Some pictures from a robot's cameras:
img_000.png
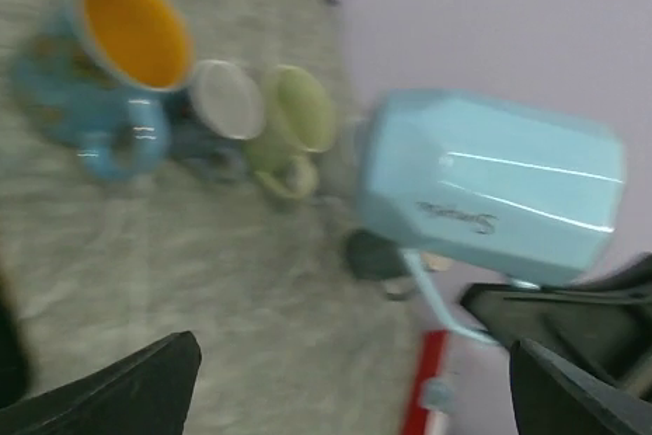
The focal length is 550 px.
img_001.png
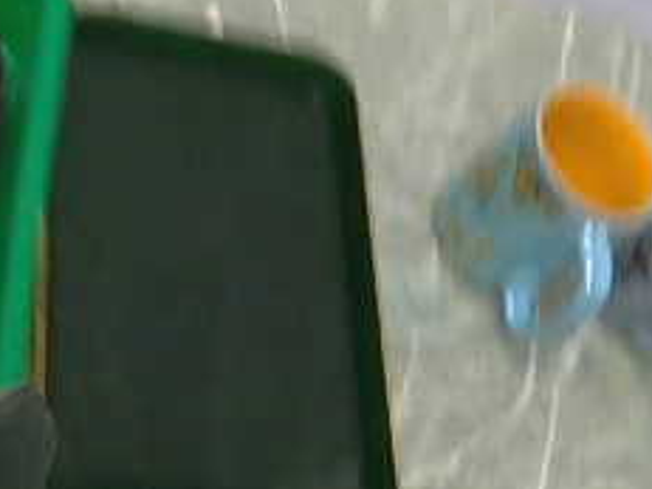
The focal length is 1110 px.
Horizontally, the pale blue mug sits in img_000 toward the left.
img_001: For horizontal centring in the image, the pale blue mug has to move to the left.
